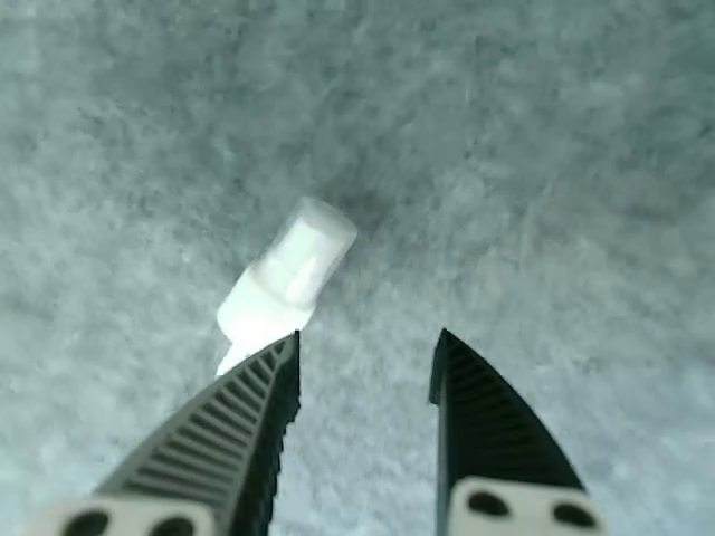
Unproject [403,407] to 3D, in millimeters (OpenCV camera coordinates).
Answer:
(18, 51, 191)

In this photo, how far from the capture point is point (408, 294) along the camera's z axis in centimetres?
17.2

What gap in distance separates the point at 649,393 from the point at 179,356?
0.563 feet

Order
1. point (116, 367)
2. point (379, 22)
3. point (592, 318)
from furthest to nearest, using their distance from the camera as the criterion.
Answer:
point (116, 367)
point (592, 318)
point (379, 22)

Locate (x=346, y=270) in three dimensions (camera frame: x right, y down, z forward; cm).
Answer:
(-0.3, 0.0, 17.1)

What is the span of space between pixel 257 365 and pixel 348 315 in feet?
0.220

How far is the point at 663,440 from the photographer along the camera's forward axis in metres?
0.182

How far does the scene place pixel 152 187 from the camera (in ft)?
0.552

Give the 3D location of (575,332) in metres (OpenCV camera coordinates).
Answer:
(0.074, 0.020, 0.169)

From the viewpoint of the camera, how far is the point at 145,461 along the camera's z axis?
3.29 inches

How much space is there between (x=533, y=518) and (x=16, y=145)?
0.611 ft

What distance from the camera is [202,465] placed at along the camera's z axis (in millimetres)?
84

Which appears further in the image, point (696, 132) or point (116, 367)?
point (116, 367)

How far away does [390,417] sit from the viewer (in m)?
0.193

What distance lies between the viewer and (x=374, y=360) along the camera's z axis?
184mm

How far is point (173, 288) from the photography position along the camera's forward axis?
183 millimetres

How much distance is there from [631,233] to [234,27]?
0.436 ft

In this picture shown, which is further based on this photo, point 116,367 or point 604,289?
point 116,367

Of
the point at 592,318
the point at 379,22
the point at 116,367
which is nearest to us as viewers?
the point at 379,22

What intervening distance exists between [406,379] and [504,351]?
37mm

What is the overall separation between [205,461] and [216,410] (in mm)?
14

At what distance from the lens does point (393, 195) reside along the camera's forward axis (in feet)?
0.520

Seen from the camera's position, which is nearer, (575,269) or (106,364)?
(575,269)
